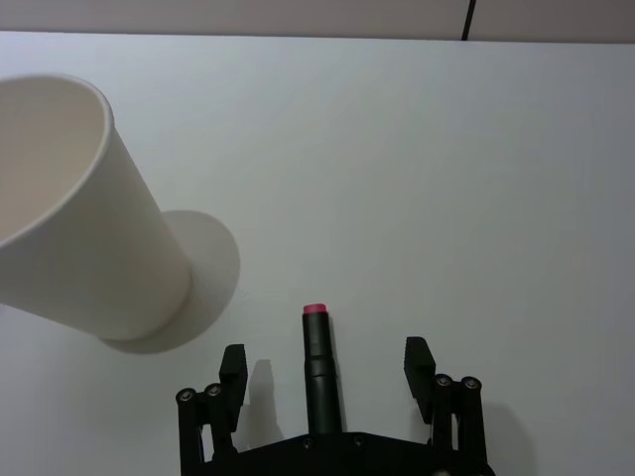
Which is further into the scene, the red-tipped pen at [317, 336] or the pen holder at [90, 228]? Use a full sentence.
As for the red-tipped pen at [317, 336] and the pen holder at [90, 228], the farther away is the red-tipped pen.

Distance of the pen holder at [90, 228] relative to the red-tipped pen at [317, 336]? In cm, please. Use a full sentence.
Going straight from the red-tipped pen at [317, 336] to the pen holder at [90, 228] covers 11.1 cm.

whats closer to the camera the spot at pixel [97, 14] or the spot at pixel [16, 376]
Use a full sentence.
When the spot at pixel [97, 14] and the spot at pixel [16, 376] are compared by distance to the camera, the closer is the spot at pixel [16, 376].

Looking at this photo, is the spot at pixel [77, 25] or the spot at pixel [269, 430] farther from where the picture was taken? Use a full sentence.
Between the spot at pixel [269, 430] and the spot at pixel [77, 25], the one that lies farther from the camera is the spot at pixel [77, 25].

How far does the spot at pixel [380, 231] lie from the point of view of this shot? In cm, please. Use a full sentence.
From where the picture was taken, the spot at pixel [380, 231] is about 23.7 cm away.

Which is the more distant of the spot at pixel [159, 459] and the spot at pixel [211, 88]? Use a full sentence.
Measured from the camera, the farther of the spot at pixel [159, 459] and the spot at pixel [211, 88] is the spot at pixel [211, 88].

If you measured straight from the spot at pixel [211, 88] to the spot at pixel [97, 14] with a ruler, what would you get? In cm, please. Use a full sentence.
The real-world distance between the spot at pixel [211, 88] and the spot at pixel [97, 14] is approximately 15.3 cm.

